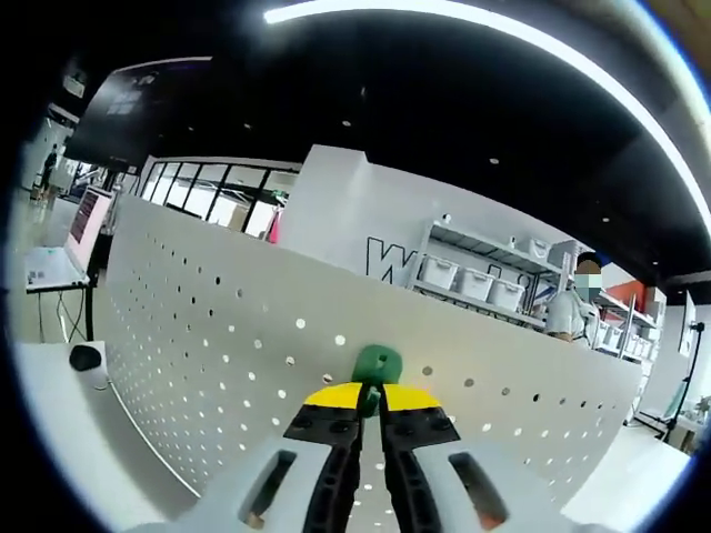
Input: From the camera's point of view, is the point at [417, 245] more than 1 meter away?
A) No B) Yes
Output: B) Yes
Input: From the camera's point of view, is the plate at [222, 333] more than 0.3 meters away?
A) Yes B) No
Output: B) No
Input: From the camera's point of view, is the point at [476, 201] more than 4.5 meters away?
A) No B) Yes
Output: A) No
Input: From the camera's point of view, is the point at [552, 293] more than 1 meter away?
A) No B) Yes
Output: B) Yes
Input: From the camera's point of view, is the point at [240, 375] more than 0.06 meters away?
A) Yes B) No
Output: A) Yes
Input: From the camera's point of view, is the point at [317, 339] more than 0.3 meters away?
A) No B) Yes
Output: A) No
